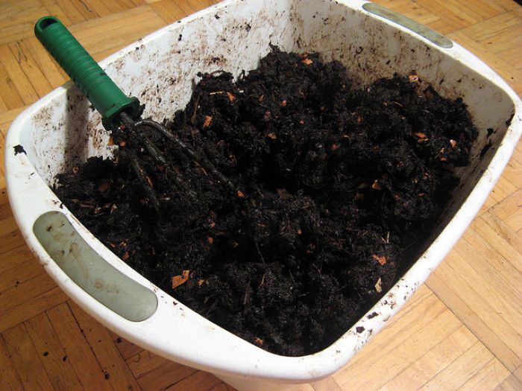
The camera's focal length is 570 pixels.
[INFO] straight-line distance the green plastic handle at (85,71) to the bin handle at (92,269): 18 cm.
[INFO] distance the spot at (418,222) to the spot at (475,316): 18 cm.
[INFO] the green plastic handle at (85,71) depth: 51 cm.
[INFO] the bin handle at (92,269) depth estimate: 43 cm.
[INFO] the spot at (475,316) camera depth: 67 cm.
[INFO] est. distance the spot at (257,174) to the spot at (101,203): 17 cm.
